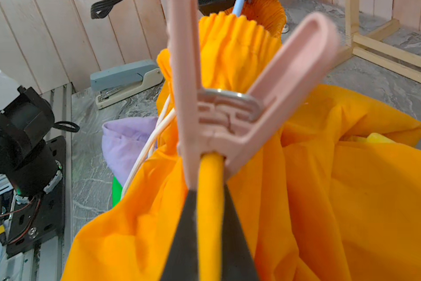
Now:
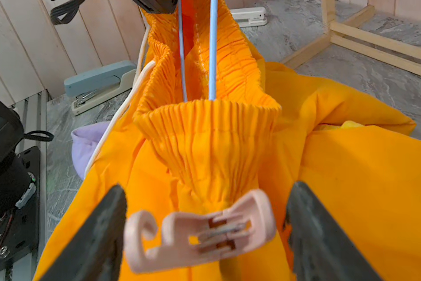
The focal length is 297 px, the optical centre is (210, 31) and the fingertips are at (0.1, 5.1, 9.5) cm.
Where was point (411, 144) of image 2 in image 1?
out of view
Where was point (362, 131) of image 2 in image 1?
[389, 147]
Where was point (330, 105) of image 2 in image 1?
[354, 117]
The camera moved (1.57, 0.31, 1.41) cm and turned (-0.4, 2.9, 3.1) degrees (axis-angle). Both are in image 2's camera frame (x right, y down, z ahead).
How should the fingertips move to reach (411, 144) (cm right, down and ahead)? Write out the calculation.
In image 1: out of view, so can't triangulate
Estimated depth ≈ 20.6 cm
Right of the camera ≈ 14.1 cm
Down from the camera ≈ 7.3 cm
Offset = (right, down, depth) - fingertips = (14.1, 7.3, 20.6) - (0.1, 5.1, 9.5) = (14.0, 2.2, 11.1) cm
Between the fingers? no
